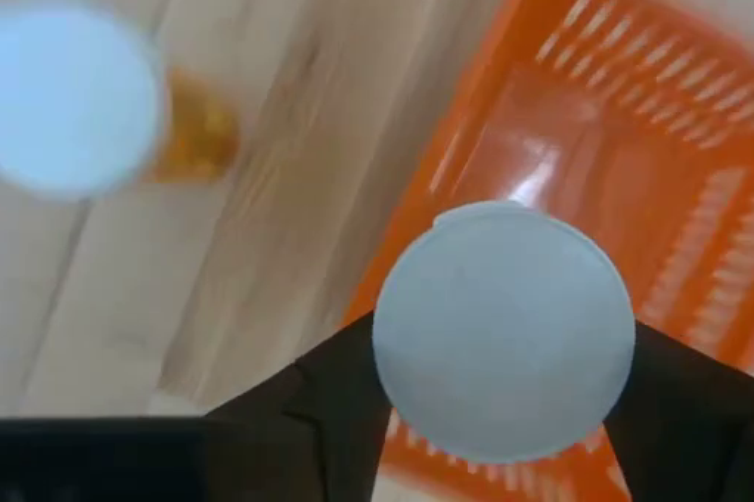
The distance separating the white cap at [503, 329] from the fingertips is 2.7cm.
